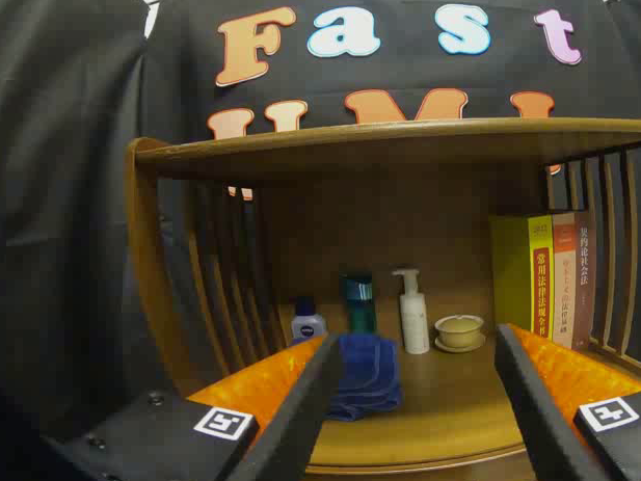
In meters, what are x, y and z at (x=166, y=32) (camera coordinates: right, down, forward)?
(-0.767, -0.967, 1.117)

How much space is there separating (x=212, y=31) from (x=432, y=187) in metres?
1.17

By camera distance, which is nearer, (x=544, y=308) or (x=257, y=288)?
(x=544, y=308)

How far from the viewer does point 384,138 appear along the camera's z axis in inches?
10.72

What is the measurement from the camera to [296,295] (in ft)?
2.25

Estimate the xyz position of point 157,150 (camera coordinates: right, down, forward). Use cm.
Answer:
(-17.5, -9.7, 31.3)

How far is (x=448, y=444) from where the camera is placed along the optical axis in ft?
1.12

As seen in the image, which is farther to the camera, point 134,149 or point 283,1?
point 283,1

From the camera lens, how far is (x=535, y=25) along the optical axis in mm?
899

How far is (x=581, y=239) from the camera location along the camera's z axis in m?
0.43

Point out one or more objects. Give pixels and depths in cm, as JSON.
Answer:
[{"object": "little tan bowl", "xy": [459, 330], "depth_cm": 57.0}, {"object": "desk", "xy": [447, 411], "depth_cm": 41.5}, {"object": "small blue-capped bottle", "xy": [309, 321], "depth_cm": 63.2}, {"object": "shelf", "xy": [405, 136], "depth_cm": 26.6}, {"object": "dark green can", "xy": [359, 302], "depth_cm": 62.3}, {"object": "white pump bottle", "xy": [414, 313], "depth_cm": 61.4}]

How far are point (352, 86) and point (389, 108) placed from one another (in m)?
0.15

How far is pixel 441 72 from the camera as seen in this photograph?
0.98m

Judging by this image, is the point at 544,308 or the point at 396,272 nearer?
the point at 544,308

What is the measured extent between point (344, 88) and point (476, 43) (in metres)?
0.54

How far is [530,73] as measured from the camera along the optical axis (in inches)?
36.64

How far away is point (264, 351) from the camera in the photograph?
22.33 inches

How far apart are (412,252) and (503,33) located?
108.3 cm
